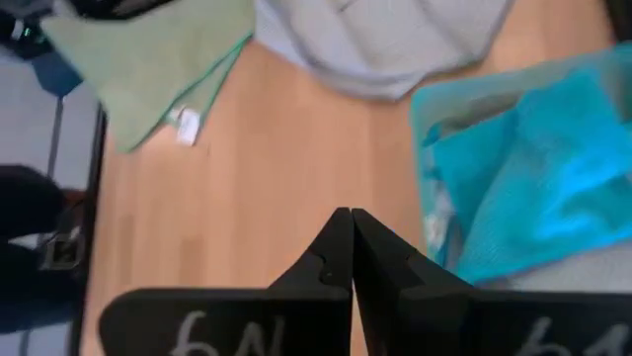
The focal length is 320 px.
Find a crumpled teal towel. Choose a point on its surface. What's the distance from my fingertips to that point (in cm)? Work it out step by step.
Where the fingertips would meet: pixel (345, 232), depth ≈ 10.9 cm
Crumpled teal towel: pixel (533, 178), depth ≈ 25.5 cm
Ahead = object depth − fingertip depth = 25.5 − 10.9 = 14.6 cm
Right of the fingertips ≈ 16.6 cm
Down from the fingertips ≈ -1.8 cm
Distance = √(ahead² + right² + down²) = √(14.6² + 16.6² + (-1.8)²) = 22.2 cm
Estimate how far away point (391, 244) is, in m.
0.083
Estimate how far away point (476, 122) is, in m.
0.307
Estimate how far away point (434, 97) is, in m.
0.305
